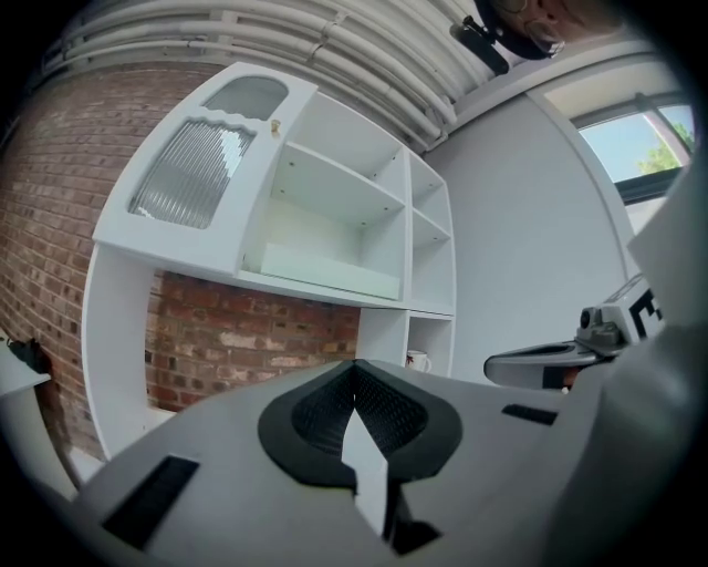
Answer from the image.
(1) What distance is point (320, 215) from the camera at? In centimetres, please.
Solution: 58.8 centimetres.
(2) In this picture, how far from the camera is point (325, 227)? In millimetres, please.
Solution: 598 millimetres.
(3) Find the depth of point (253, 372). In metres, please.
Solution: 0.475 metres.
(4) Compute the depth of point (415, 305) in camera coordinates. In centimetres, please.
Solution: 45.9 centimetres.
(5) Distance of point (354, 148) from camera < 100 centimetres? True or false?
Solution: True.
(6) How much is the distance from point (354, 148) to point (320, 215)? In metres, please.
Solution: 0.333 metres.
